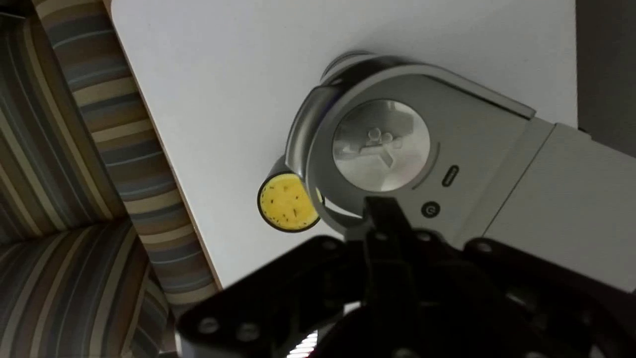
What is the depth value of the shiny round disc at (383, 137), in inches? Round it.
It's 9 in away.
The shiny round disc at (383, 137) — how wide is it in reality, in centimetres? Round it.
6 cm, roughly.
